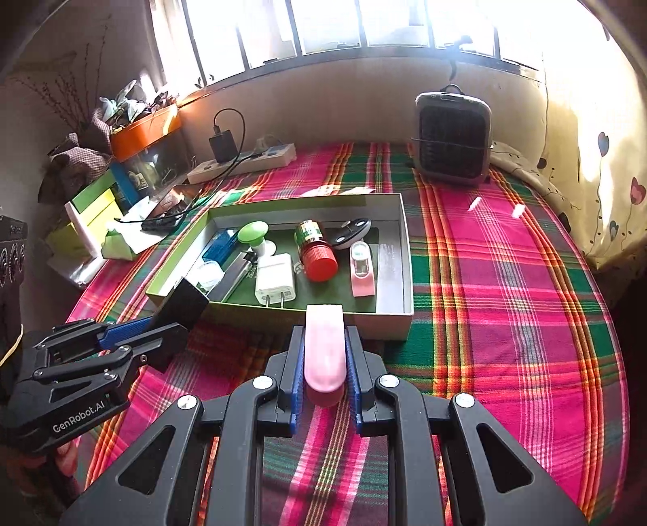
(1) i need the depth for pixel column 318, row 475
[A] 0.203 m
[B] 0.037 m
[C] 0.115 m
[D] 0.065 m
Solution: C
(2) How far back from the lens is pixel column 344, row 238?
[A] 0.228 m
[B] 0.353 m
Solution: A
(3) depth of pixel column 390, row 298
[A] 0.198 m
[B] 0.096 m
[C] 0.406 m
Solution: A
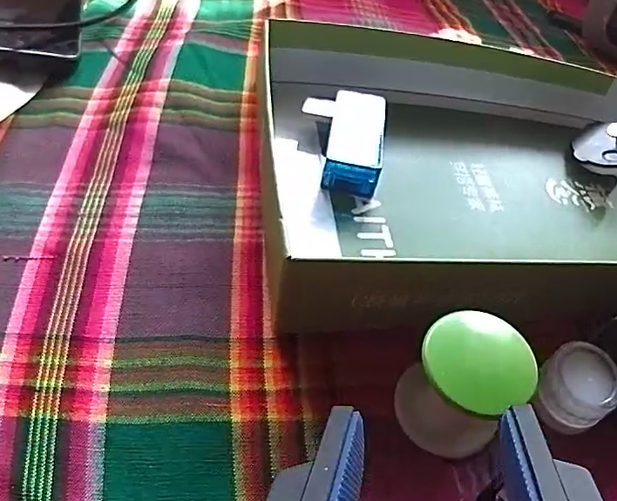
(4) i need the depth for pixel column 348, row 495
[A] 0.094 m
[B] 0.053 m
Solution: A
(5) How far back from the lens is pixel column 324, row 396?
[A] 0.155 m
[B] 0.322 m
[C] 0.671 m
Solution: A
(6) depth of pixel column 414, row 151
[A] 0.506 m
[B] 0.737 m
[C] 0.347 m
[D] 0.238 m
Solution: D
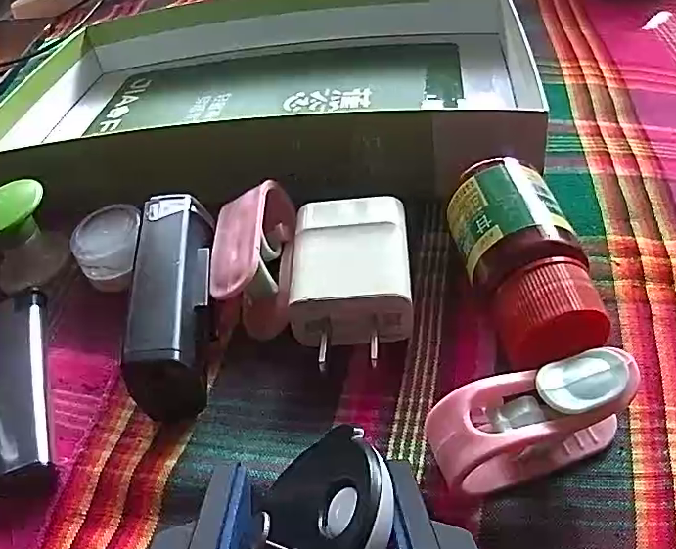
(7) i need the depth for pixel column 622, row 105
[A] 0.244 m
[B] 0.527 m
Solution: A
(8) How far back from the lens is pixel column 54, row 212?
[A] 0.159 m
[B] 0.235 m
Solution: B
(9) depth of pixel column 422, row 206
[A] 0.296 m
[B] 0.142 m
[C] 0.428 m
[D] 0.205 m
Solution: D
